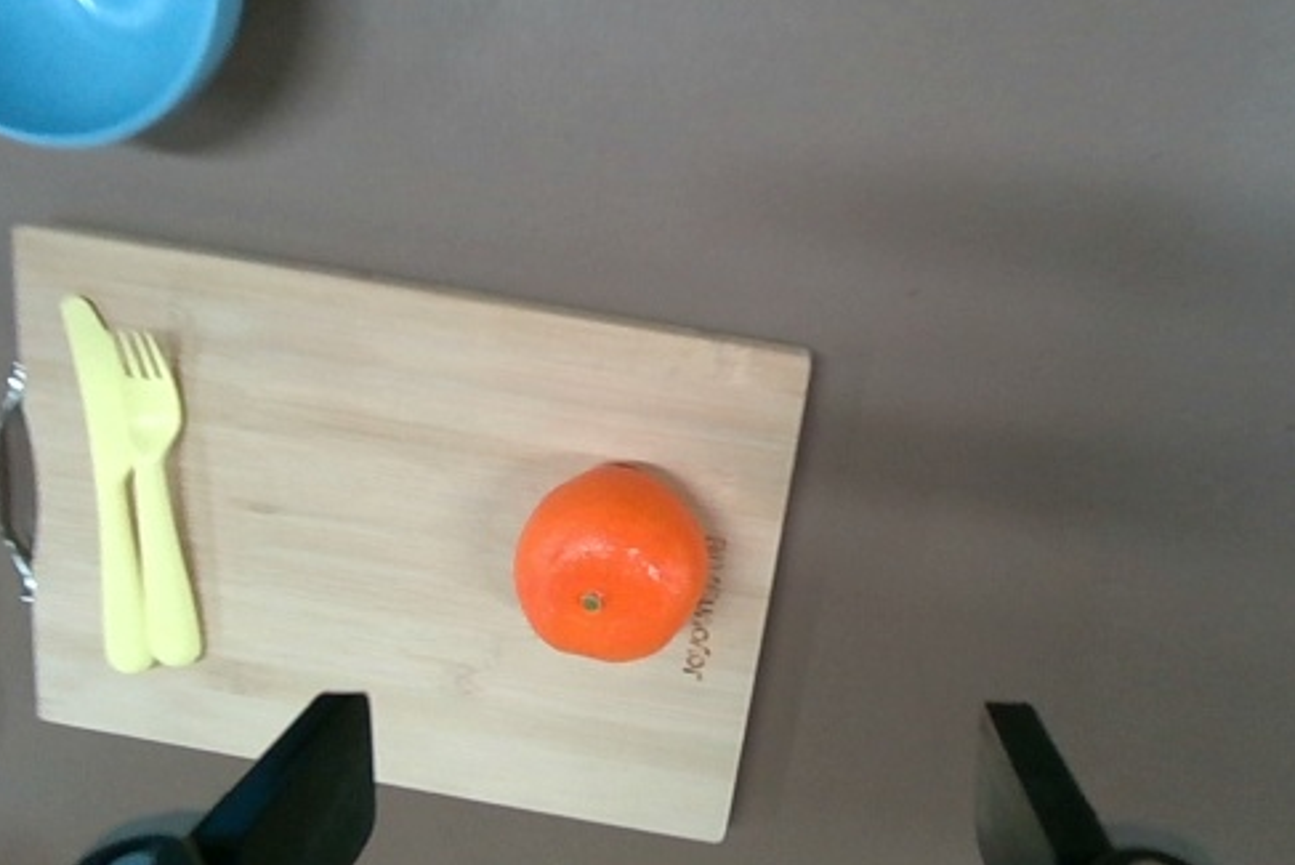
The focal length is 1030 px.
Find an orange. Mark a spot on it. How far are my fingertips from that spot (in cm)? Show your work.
Where the fingertips would meet: pixel (677, 758), depth ≈ 16.4 cm
Orange: pixel (610, 562), depth ≈ 38.4 cm
Ahead = object depth − fingertip depth = 38.4 − 16.4 = 22.0 cm
Right of the fingertips ≈ -3.9 cm
Down from the fingertips ≈ 1.0 cm
Distance = √(ahead² + right² + down²) = √(22.0² + (-3.9)² + 1.0²) = 22.4 cm
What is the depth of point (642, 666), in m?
0.46
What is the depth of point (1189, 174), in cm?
39.8
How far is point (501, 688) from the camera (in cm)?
46.6
